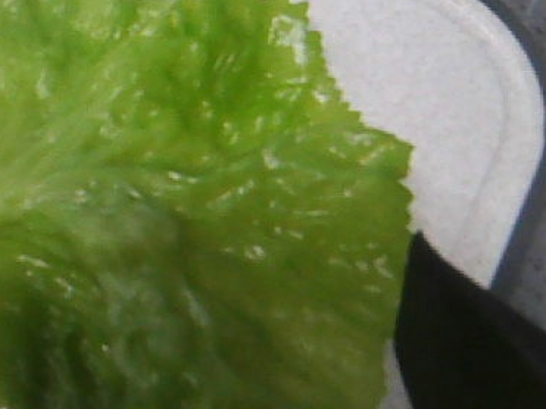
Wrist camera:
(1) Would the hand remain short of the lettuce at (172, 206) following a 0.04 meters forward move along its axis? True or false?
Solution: false
